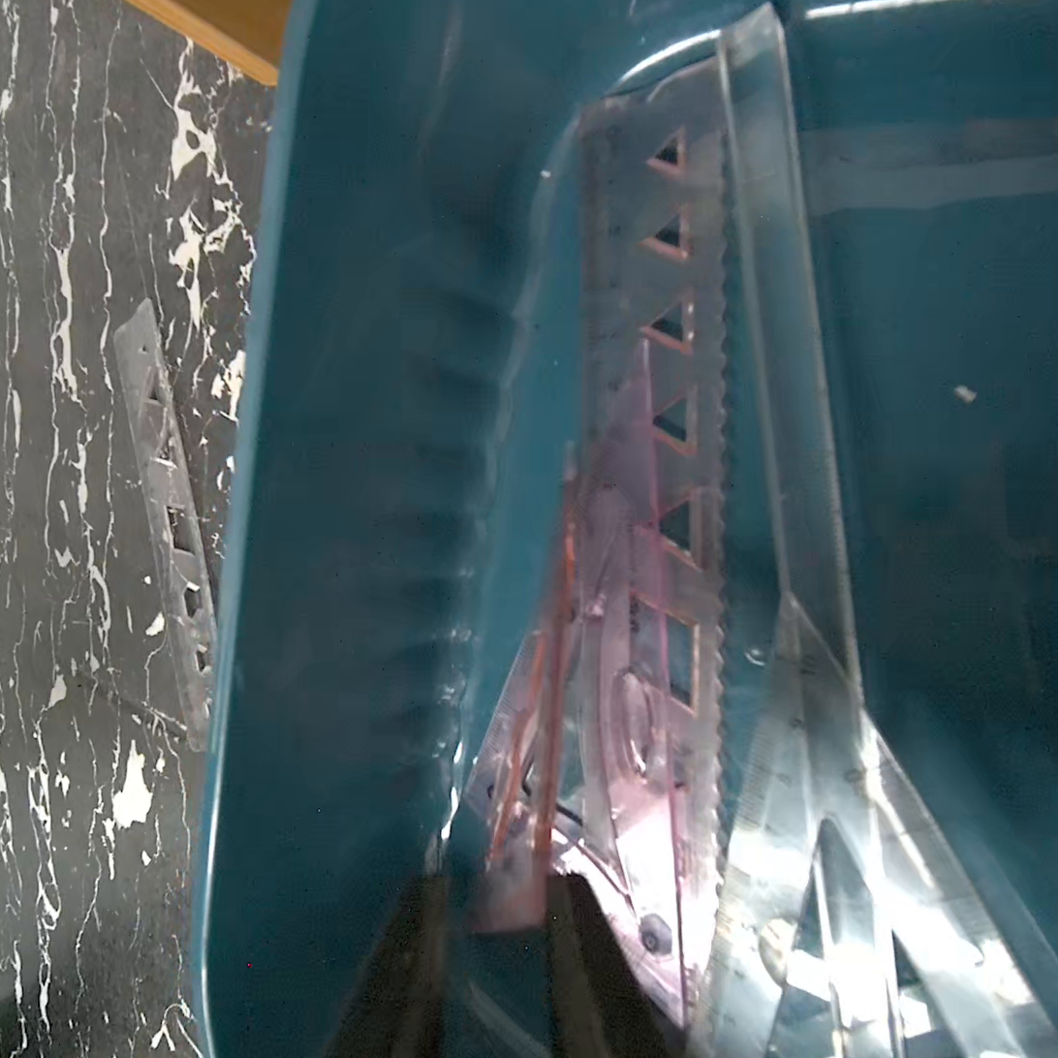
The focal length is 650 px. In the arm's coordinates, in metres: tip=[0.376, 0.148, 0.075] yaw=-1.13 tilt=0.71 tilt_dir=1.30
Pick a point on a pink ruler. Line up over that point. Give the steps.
Pink ruler: pixel (540, 754)
Where the gripper would land: (642, 782)
Offset right in the image ≈ -0.025 m
Offset up in the image ≈ 0.001 m
Image right, in the arm's axes = (cos(yaw), sin(yaw)) = (cos(-1.13), sin(-1.13)) = (0.427, -0.904)
Image up, in the arm's axes = (-sin(yaw), cos(yaw)) = (0.904, 0.427)
Move = offset right · image right + offset up · image up = -0.025 · (0.427, -0.904) + 0.001 · (0.904, 0.427) = (-0.010, 0.023) m
Goal = tip + move = (0.376, 0.148) + (-0.010, 0.023) = (0.366, 0.171) m
Distance to move = √((-0.010)² + 0.023²) = 0.025 m
Lined up to begin with (within 0.02 m)? 0.025 ≥ 0.02, so no
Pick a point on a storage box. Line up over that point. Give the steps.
Storage box: pixel (358, 349)
Where the gripper would land: (642, 782)
Offset right in the image ≈ -0.039 m
Offset up in the image ≈ 0.083 m
Image right, in the arm's axes = (cos(yaw), sin(yaw)) = (cos(-1.13), sin(-1.13)) = (0.427, -0.904)
Image up, in the arm's axes = (-sin(yaw), cos(yaw)) = (0.904, 0.427)
Move = offset right · image right + offset up · image up = -0.039 · (0.427, -0.904) + 0.083 · (0.904, 0.427) = (0.058, 0.071) m
Goal = tip + move = (0.376, 0.148) + (0.058, 0.071) = (0.434, 0.219) m
Distance to move = √(0.058² + 0.071²) = 0.092 m
Lined up to begin with (within 0.02 m)? 0.092 ≥ 0.02, so no
